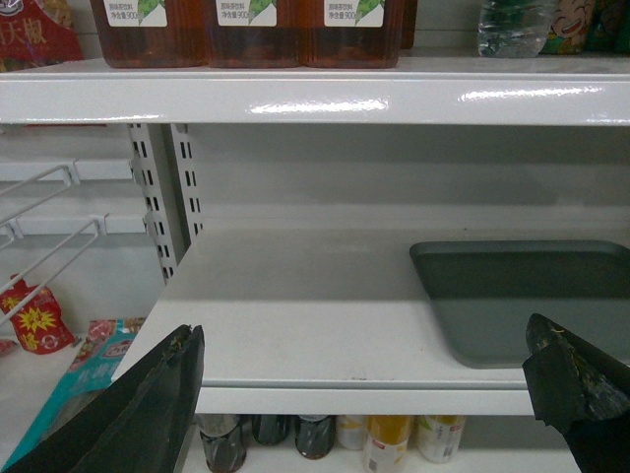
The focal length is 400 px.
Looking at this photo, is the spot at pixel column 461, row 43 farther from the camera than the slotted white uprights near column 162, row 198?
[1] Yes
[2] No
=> [2]
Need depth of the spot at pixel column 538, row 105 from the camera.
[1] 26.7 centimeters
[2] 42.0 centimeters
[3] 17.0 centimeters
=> [1]
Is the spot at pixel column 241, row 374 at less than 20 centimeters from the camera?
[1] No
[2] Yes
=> [1]
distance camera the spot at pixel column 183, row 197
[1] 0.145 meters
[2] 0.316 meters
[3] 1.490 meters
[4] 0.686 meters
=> [4]
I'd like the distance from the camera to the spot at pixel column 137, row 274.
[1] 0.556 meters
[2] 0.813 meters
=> [2]
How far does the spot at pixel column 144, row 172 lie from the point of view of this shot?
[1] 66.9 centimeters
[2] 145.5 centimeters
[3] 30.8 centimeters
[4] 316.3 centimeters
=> [1]
